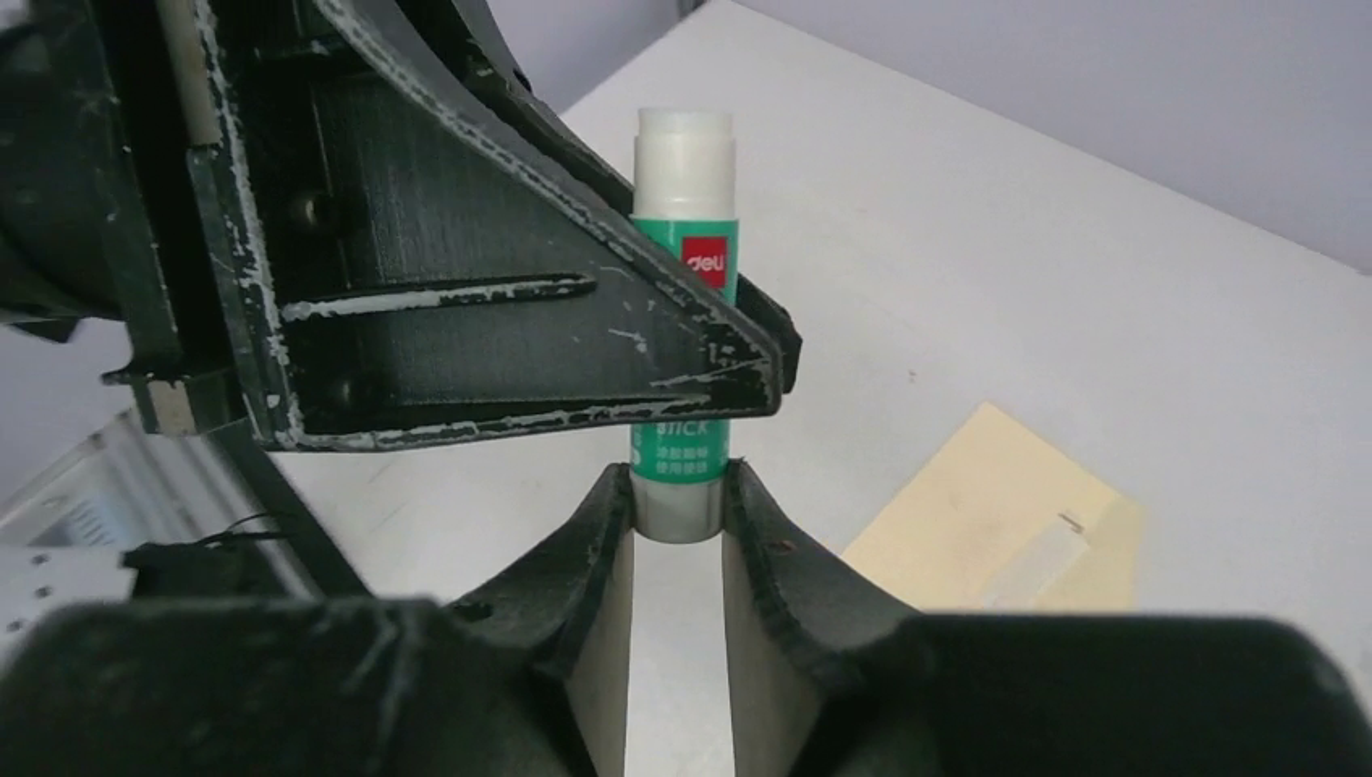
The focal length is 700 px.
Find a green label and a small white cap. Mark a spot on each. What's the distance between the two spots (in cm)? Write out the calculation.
Green label: pixel (678, 445), depth ≈ 12.7 cm
Small white cap: pixel (683, 144), depth ≈ 11.5 cm
Offset in the image plane ≈ 5.1 cm
Depth offset = 12.7 - 11.5 = 1.2 cm
Distance = √(offset in the image plane² + depth offset²) = √(5.1² + 1.2²) = 5.2 cm
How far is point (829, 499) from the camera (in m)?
0.52
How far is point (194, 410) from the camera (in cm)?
11.0
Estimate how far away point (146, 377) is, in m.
0.11
